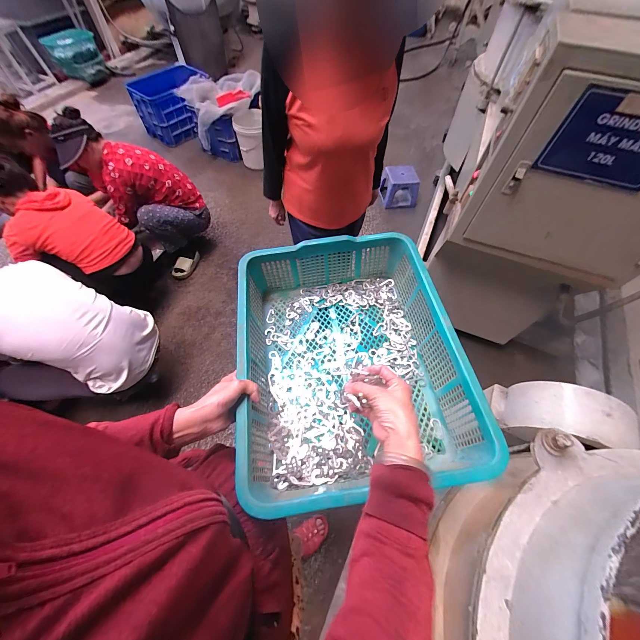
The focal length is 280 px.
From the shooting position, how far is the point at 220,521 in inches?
10.44

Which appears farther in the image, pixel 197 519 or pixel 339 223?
pixel 339 223

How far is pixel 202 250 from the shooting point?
1924 mm

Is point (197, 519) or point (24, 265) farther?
point (24, 265)

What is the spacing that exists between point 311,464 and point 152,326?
3.506 ft

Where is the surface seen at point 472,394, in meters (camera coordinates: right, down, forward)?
(0.240, 0.117, 0.435)

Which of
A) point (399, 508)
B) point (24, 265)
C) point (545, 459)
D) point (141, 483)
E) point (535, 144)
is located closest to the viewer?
point (141, 483)

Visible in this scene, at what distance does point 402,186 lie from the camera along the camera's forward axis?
6.978 feet

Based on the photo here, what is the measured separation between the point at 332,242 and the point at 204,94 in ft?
7.638

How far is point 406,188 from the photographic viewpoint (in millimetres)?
2140

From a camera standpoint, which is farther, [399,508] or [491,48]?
[491,48]

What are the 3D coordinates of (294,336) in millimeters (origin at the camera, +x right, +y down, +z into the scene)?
(-57, 36, 623)

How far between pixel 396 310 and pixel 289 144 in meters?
0.748

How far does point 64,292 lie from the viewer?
3.311ft

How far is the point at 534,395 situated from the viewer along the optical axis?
2.189 ft

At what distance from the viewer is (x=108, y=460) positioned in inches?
8.69

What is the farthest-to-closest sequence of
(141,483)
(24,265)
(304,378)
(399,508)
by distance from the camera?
(24,265) → (304,378) → (399,508) → (141,483)

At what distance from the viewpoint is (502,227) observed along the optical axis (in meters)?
0.875

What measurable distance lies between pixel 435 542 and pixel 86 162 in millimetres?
2054

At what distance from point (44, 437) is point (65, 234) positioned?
54.26 inches

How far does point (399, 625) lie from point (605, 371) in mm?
1900

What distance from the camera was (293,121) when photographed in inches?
30.71

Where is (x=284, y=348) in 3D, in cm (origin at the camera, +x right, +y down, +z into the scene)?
(-7.8, 6.4, 61.0)
